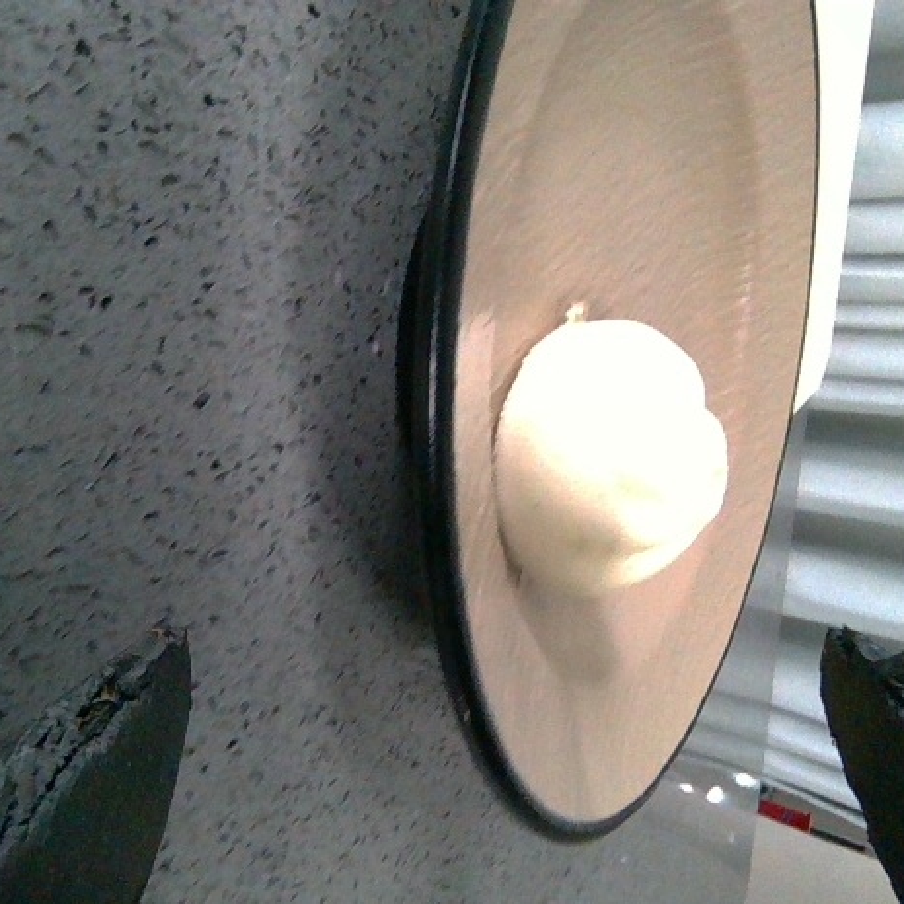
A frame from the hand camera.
In the camera's picture, would you move the gripper up or down to point at the plate at (641,195)? Answer: up
How far should you strafe to line up with the plate at (641,195)? A rough figure will do. Answer: right 47 millimeters
How far into the scene is the plate at (641,195), counting from the camera? A rough figure will do. Answer: about 199 millimeters
